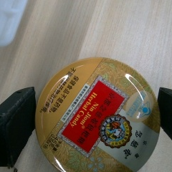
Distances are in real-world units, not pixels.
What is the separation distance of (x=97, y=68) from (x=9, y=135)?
4.9cm

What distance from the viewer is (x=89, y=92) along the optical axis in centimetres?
7.6

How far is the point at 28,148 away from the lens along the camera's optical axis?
10.5 cm

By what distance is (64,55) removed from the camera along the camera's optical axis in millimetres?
114

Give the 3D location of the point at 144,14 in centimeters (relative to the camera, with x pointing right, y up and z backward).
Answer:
(4.5, 5.6, -12.1)

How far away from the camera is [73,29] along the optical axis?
11.6 cm

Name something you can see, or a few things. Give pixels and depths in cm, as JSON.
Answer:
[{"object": "Nin Jiom herbal candy tin", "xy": [99, 115], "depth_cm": 8.7}]

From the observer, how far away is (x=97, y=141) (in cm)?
8.5

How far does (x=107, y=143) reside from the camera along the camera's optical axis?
86mm

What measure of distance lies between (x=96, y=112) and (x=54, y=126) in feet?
0.08

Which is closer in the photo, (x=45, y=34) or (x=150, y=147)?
(x=150, y=147)

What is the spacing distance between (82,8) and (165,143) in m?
0.12

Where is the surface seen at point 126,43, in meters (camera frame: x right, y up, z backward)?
(0.030, 0.032, -0.118)

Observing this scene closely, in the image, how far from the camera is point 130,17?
4.73 inches

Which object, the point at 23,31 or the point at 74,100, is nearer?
the point at 74,100

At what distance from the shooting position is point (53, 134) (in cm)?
7.4
